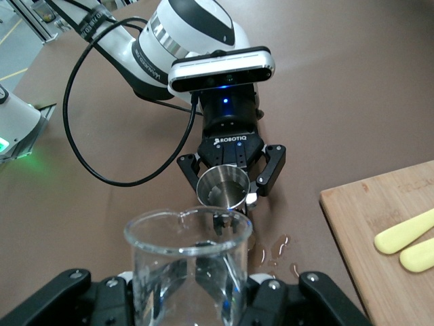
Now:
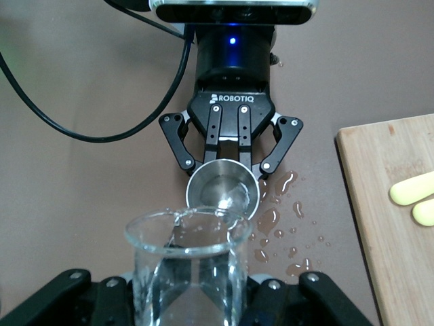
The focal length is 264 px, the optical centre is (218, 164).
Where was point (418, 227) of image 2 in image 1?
[409, 274]
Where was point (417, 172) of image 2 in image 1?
[396, 221]
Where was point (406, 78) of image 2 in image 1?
[372, 144]
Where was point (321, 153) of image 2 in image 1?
[310, 216]
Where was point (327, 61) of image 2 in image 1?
[304, 139]
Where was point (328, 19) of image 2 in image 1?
[300, 108]
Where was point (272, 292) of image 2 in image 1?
on the gripper
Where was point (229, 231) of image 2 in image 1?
hidden
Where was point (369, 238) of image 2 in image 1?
[364, 291]
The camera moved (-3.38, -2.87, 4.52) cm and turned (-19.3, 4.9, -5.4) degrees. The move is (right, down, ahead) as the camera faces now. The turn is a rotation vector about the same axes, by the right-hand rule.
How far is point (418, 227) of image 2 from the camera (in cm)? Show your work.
Same point in image 1: (409, 274)
Lens distortion: small
With the camera's turn undone = (409, 274) rotated by (19.3, -4.9, 5.4) degrees = (357, 190)
Disparity in x = 357 - 418 = -61 px
Pixels from centre = 357 - 218 = 139 px
Depth = (focal length * move right - pixels from centre * move ahead) / disparity = (264 * (-3.38) - 139 * 4.52) / (-61) = (-892.32 - 628.28) / (-61) = -1520.6 / (-61) = 24.9 cm
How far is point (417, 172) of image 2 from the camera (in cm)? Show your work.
Same point in image 1: (396, 221)
Lens distortion: small
With the camera's turn undone = (396, 221) rotated by (19.3, -4.9, 5.4) degrees = (360, 145)
Disparity in x = 360 - 417 = -57 px
Pixels from centre = 360 - 218 = 142 px
Depth = (focal length * move right - pixels from centre * move ahead) / disparity = (264 * (-3.38) - 142 * 4.52) / (-57) = (-892.32 - 641.84) / (-57) = -1534.16 / (-57) = 26.9 cm
